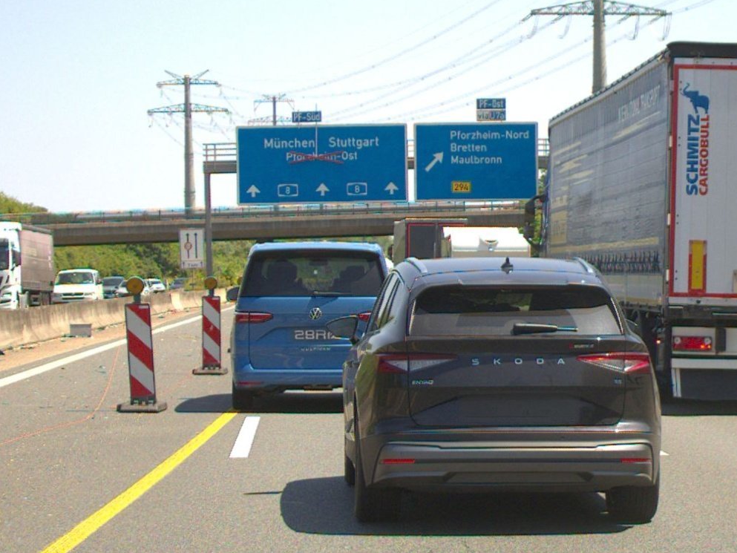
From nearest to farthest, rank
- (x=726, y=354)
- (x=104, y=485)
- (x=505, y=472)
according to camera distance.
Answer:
(x=505, y=472) → (x=104, y=485) → (x=726, y=354)

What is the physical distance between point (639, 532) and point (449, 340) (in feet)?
5.81

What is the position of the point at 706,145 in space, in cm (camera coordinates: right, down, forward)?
(360, -138, 2698)

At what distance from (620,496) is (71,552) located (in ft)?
10.2

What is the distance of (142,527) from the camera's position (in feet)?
49.7

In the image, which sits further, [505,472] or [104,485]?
[104,485]

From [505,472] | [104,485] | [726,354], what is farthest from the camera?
[726,354]

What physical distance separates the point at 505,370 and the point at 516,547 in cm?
99

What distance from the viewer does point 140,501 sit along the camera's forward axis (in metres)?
16.9

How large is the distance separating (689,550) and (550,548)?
30.0 inches

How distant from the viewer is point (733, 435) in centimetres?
2418

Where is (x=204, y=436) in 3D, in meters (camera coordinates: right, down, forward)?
(-1.53, 1.47, 23.66)

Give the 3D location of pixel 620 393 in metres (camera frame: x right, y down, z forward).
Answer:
(1.41, 0.65, 14.24)

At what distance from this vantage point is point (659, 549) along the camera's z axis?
14.0 metres

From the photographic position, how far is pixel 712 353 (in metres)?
27.1

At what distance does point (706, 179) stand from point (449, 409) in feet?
43.5

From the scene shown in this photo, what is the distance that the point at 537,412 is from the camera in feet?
46.6

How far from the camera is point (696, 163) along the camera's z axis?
26.9m

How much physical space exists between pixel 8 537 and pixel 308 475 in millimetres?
3888

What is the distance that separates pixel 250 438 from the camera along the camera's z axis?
23.5 metres

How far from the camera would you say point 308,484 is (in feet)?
60.2

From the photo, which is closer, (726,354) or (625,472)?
(625,472)

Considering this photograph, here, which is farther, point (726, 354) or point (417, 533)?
point (726, 354)
